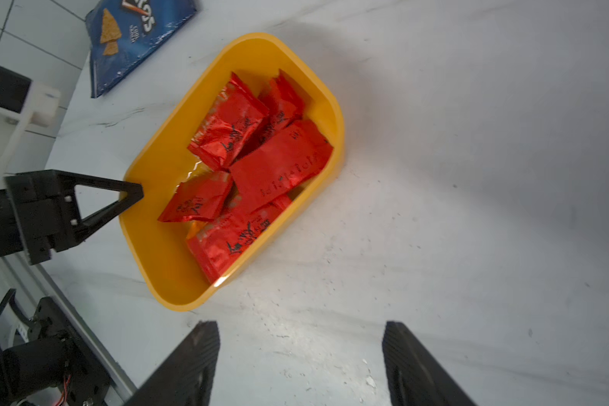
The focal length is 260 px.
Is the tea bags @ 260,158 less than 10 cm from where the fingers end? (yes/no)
No
